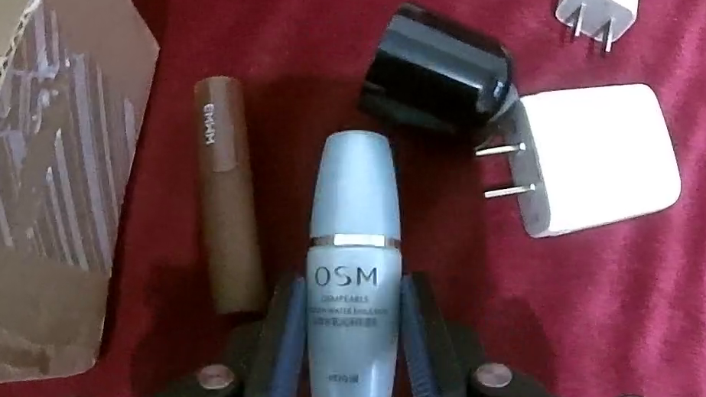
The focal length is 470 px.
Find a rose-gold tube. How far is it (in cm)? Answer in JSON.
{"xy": [229, 216], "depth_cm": 13.2}
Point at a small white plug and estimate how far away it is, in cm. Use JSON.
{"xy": [598, 1], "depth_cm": 14.7}
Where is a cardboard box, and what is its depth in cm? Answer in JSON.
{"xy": [46, 133], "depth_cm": 9.4}
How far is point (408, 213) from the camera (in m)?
0.14
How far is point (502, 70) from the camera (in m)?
0.12
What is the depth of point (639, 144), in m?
0.13
